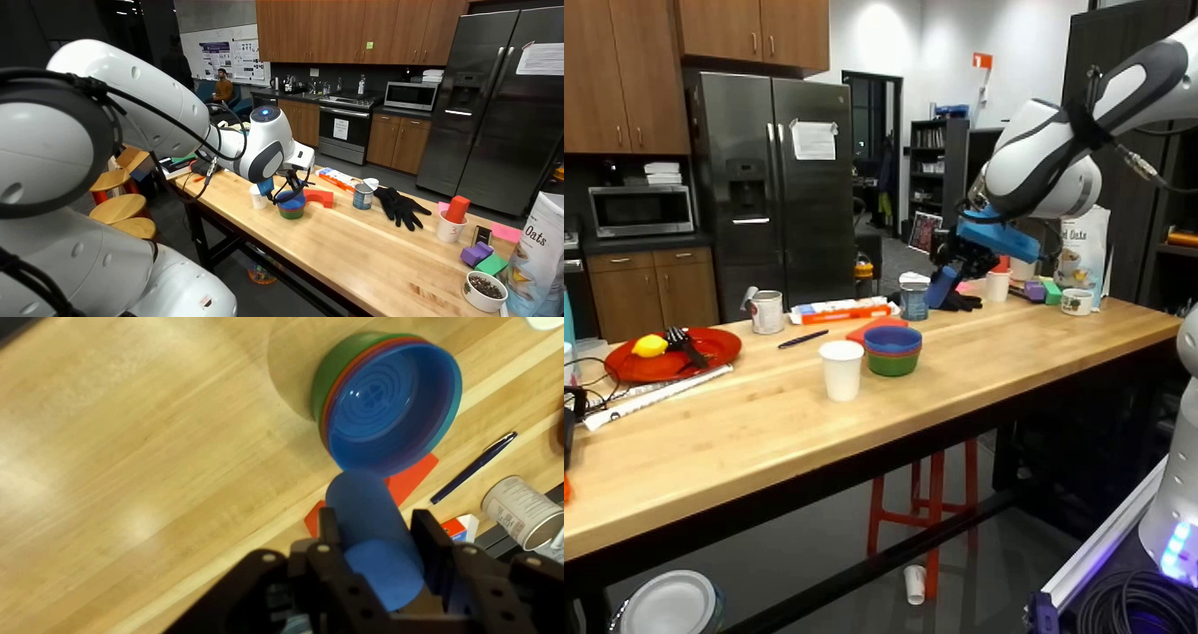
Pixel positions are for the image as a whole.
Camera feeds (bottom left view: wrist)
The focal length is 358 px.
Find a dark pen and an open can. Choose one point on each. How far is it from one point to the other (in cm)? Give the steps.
Dark pen: at (474, 467), depth ~ 48.5 cm
Open can: at (522, 513), depth ~ 51.4 cm
Offset in the image plane ~ 10.3 cm
Depth offset = 51.4 - 48.5 = 2.9 cm
Total distance = sqrt(offset in the image plane**2 + depth offset**2) = sqrt(10.3**2 + 2.9**2) = 10.7 cm
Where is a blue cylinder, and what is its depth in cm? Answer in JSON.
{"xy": [373, 513], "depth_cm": 15.6}
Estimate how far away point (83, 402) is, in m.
0.26
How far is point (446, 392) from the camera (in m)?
0.30
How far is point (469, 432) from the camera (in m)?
0.45
